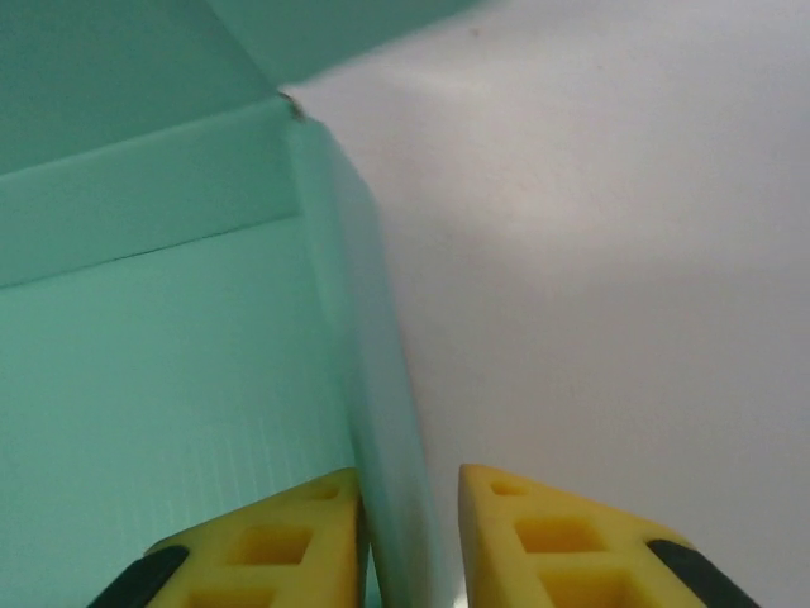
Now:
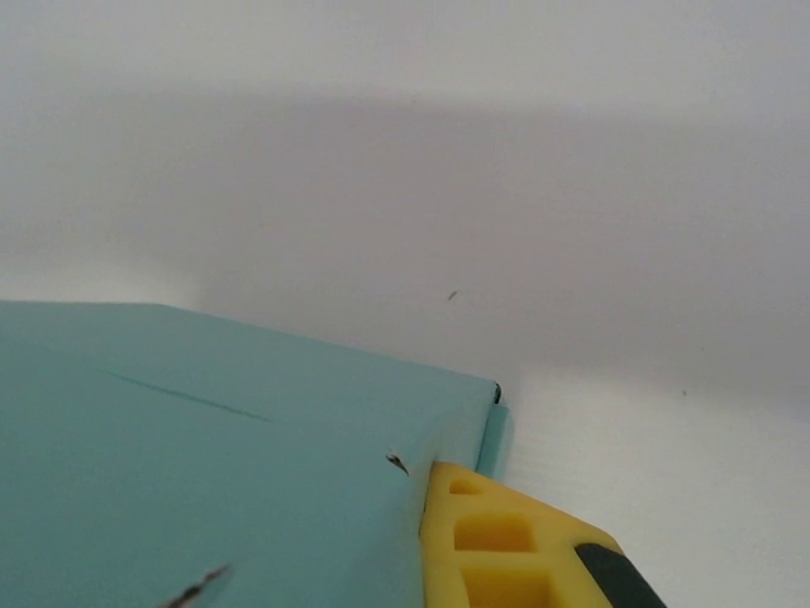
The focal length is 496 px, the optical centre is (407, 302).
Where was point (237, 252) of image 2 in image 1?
out of view
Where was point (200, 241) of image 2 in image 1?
out of view
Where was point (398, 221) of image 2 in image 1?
out of view
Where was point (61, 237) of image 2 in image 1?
out of view
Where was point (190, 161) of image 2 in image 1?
out of view
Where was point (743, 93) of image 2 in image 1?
out of view
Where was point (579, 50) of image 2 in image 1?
out of view
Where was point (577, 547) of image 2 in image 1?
on the gripper
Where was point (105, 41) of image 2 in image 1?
out of view
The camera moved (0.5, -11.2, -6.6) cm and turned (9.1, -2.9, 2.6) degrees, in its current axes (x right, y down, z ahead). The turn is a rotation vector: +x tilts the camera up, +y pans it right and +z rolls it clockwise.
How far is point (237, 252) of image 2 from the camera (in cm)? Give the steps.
Same point in image 1: out of view, so can't triangulate
Depth by eye ≈ 23.4 cm
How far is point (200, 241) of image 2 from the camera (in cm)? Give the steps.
Same point in image 1: out of view, so can't triangulate
Depth by eye ≈ 23.9 cm
